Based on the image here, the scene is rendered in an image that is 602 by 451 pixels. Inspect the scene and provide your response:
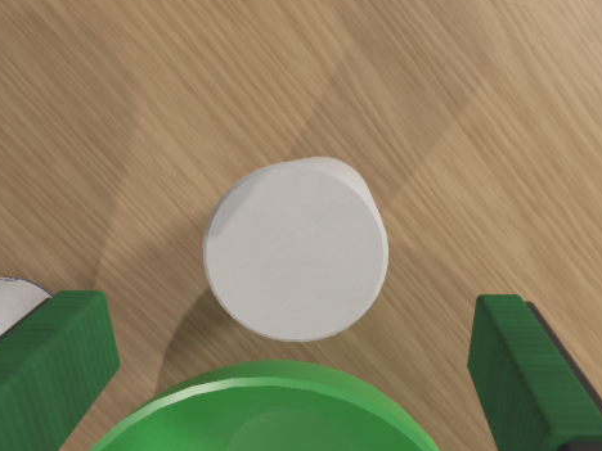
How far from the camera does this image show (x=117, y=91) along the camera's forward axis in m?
0.19

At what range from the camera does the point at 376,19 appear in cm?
17.0

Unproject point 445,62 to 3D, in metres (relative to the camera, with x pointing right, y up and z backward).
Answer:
(0.062, 0.070, -0.169)

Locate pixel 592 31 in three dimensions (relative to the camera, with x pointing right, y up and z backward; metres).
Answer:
(0.124, 0.083, -0.159)

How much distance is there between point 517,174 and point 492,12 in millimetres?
70

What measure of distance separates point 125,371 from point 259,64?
15.3 centimetres

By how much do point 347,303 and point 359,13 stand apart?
127mm

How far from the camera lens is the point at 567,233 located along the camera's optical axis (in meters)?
0.18

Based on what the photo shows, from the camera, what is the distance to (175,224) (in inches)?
7.74

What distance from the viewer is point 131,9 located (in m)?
0.18

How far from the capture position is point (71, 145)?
19.6 cm

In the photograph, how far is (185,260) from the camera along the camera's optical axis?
0.653 ft

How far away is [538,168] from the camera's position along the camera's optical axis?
0.565 ft

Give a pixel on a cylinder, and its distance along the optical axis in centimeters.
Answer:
(296, 249), 10.6 centimeters
